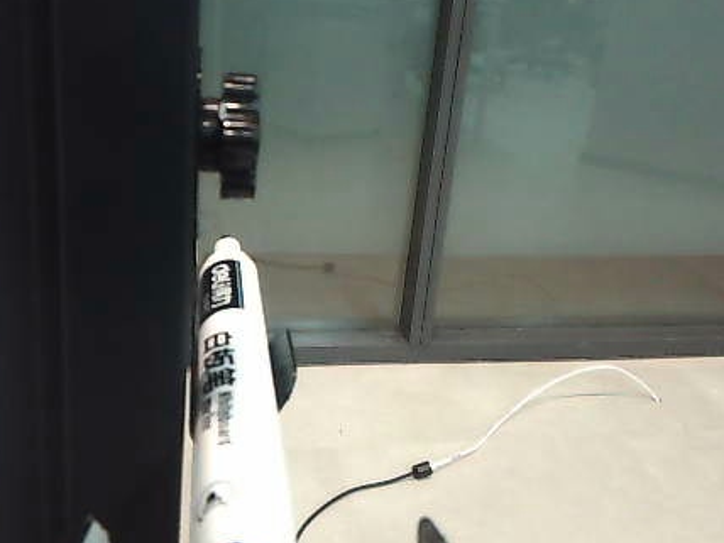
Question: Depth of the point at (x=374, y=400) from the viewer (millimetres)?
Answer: around 1728 mm

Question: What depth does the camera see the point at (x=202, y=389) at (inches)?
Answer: around 5.5 in

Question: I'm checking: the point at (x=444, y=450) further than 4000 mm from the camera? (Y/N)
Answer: N

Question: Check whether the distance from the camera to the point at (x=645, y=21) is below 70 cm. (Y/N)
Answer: N

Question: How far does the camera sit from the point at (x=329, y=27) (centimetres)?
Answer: around 150.2 cm

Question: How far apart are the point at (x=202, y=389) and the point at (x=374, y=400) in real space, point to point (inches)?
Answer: around 63.4 in

